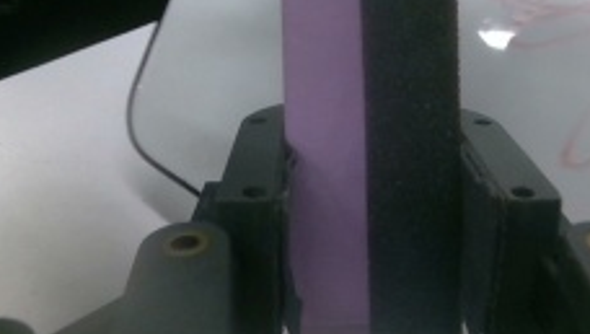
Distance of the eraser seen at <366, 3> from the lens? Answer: 7.5 cm.
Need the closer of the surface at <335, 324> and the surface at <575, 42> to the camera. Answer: The surface at <335, 324>.
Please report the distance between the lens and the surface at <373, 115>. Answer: 7.7 cm.
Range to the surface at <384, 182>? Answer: 7.8 cm.
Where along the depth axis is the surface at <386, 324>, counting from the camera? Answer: 8.5 cm.
